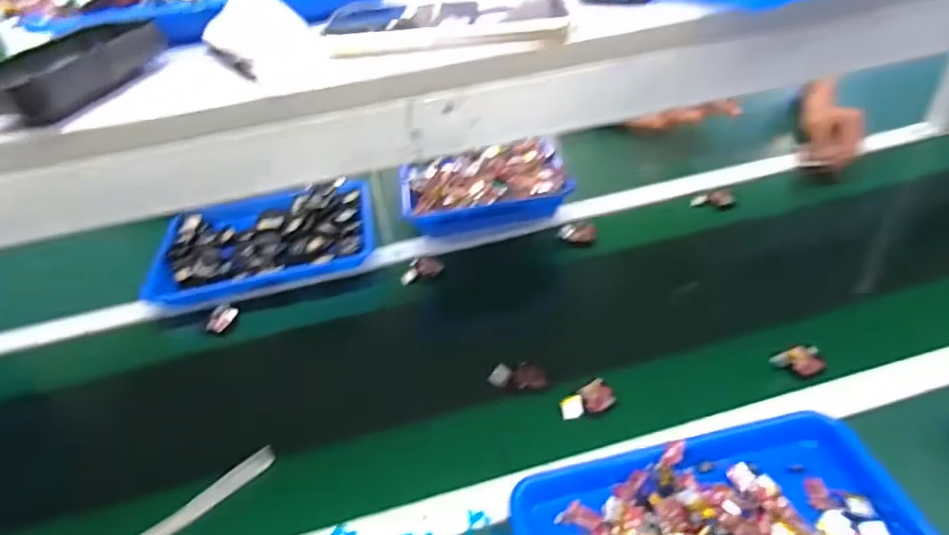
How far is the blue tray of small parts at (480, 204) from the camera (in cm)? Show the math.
Opposite edges: (401, 208), (569, 175)
True span ≈ 26.6 cm
Apparent span = √((569 - 401)² + (208 - 175)²) = 171 px
Focal length ≈ 570 px
Distance = focal length × true span / apparent span = 570 × 26.6 / 171 = 88.7 cm
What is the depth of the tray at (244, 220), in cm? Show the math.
Opposite edges: (140, 288), (375, 228)
True span ≈ 38.3 cm
Apparent span = √((375 - 140)² + (288 - 228)²) = 243 px
Distance = focal length × true span / apparent span = 570 × 38.3 / 243 = 89.8 cm
